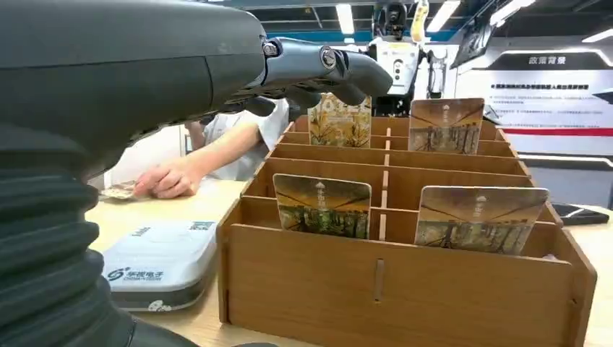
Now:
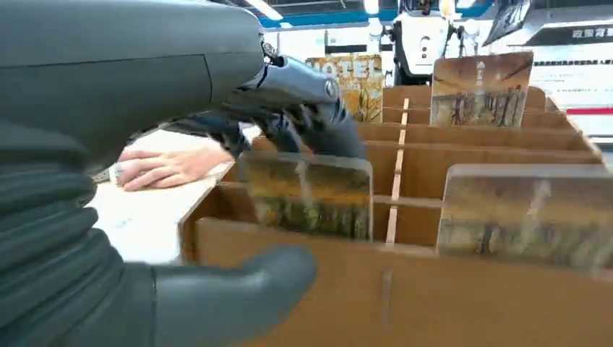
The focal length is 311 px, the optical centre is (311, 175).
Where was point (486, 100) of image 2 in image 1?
[450, 132]
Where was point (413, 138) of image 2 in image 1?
[395, 161]
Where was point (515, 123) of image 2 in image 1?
[472, 150]
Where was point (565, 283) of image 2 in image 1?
[501, 264]
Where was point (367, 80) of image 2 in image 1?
[358, 114]
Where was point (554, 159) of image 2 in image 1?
[499, 179]
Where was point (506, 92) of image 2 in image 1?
[465, 127]
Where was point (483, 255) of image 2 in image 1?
[447, 247]
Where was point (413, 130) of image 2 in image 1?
[395, 155]
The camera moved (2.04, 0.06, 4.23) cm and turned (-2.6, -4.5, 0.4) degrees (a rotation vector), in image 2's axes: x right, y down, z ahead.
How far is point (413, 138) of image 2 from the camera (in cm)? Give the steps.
Same point in image 1: (395, 161)
Lens distortion: small
Corrected for the turn = (395, 161) rotated by (2.6, 4.5, -0.4) degrees = (422, 146)
Shift in x = 422 − 413 = 9 px, too small to triangulate
Estimated depth ≈ 18.4 cm
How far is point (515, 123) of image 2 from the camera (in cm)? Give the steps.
Same point in image 1: (472, 150)
Lens distortion: small
Corrected for the turn = (472, 150) rotated by (2.6, 4.5, -0.4) degrees = (505, 133)
Shift in x = 505 − 515 = -10 px
Pixels from centre = 505 − 311 = 194 px
Depth = (focal length × move right − pixels from centre × move ahead) ÷ shift = (311 × 2.04 − 194 × 4.23) ÷ (-10) = (634.44 − 820.62) ÷ (-10) = -186.18 ÷ (-10) = 18.6 cm
